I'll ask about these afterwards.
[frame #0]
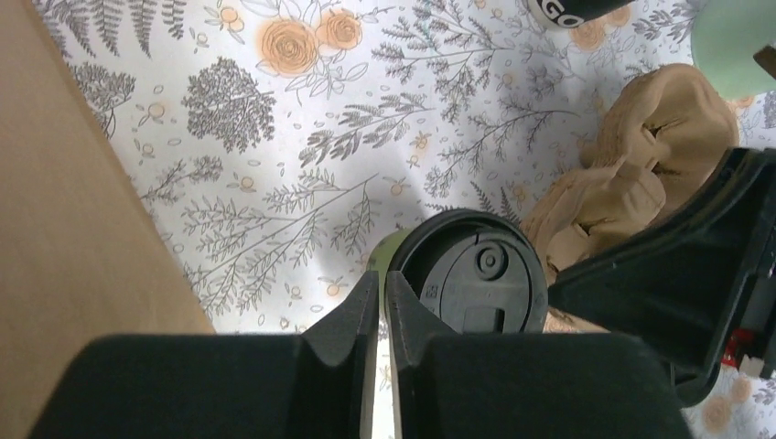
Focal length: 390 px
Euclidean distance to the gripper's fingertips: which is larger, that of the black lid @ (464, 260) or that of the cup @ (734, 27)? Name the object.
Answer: the cup
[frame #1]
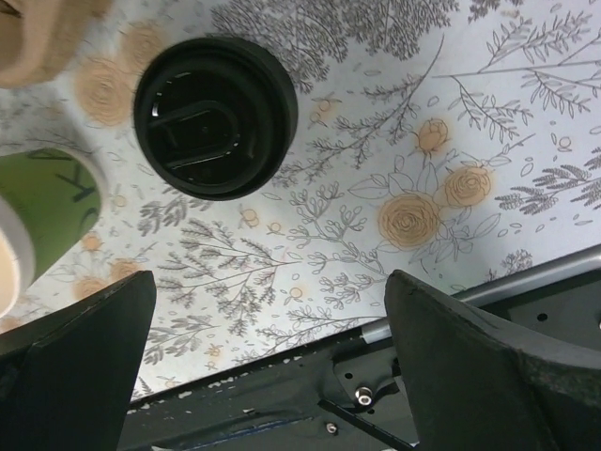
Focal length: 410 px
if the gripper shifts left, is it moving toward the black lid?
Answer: yes
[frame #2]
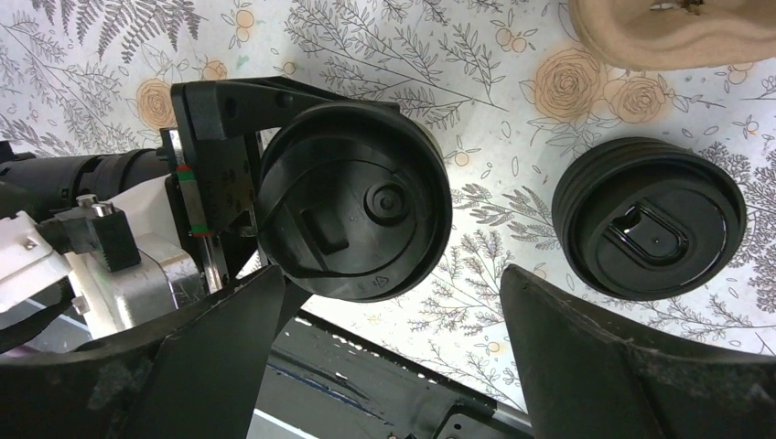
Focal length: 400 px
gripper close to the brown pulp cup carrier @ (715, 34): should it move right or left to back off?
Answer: left
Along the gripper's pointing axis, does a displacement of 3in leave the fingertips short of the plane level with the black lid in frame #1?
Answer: yes
